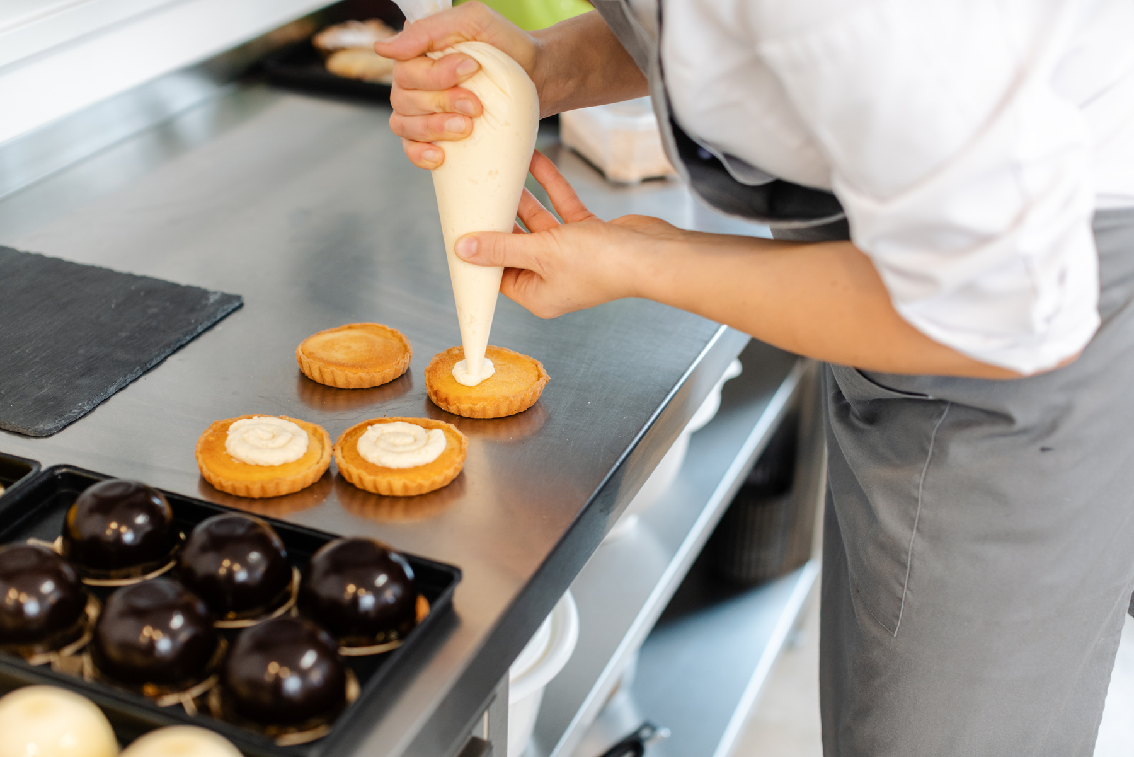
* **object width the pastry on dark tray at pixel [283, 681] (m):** 0.068
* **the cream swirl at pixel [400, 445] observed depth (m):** 0.947
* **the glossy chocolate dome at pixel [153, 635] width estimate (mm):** 63
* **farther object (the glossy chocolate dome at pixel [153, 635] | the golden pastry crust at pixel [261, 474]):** golden pastry crust
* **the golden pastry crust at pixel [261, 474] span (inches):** 3.2
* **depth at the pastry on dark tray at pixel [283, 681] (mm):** 746
